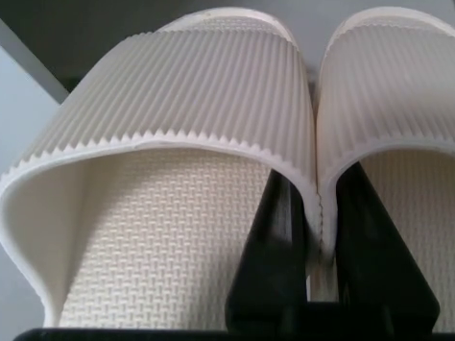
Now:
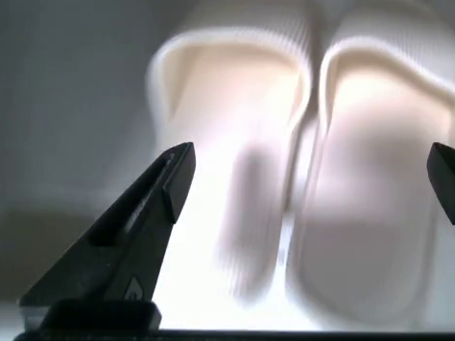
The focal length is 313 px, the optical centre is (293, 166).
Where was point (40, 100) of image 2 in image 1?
[100, 22]
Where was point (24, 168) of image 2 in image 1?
[93, 64]
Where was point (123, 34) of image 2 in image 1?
out of view
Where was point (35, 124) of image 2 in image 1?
[98, 37]
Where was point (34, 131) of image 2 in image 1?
[97, 41]
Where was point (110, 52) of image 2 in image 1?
out of view
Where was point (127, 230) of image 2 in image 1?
on the gripper
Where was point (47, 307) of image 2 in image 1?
on the gripper
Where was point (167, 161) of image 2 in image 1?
on the gripper
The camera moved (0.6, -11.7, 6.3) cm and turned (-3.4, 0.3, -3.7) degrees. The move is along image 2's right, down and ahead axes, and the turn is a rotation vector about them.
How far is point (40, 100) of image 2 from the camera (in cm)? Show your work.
In image 1: (100, 22)
Lens distortion: small
Without the rotation = (100, 22) rotated by (3.4, -0.3, 3.7) degrees = (102, -14)
Parallax in y = -14 - 100 = -114 px
Pixels from centre = -14 - 166 = -180 px
Depth = (focal length * move down - pixels from centre * move ahead) / parallax = (313 * (-11.7) - (-180) * 6.3) / (-114) = (-3662.1 - (-1134)) / (-114) = -2528.1 / (-114) = 22.2 cm
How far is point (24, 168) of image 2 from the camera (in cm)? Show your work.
In image 1: (93, 64)
Lens distortion: small
Without the rotation = (93, 64) rotated by (3.4, -0.3, 3.7) degrees = (94, 29)
Parallax in y = 29 - 168 = -139 px
Pixels from centre = 29 - 166 = -137 px
Depth = (focal length * move down - pixels from centre * move ahead) / parallax = (313 * (-11.7) - (-137) * 6.3) / (-139) = (-3662.1 - (-863.1)) / (-139) = -2799 / (-139) = 20.1 cm
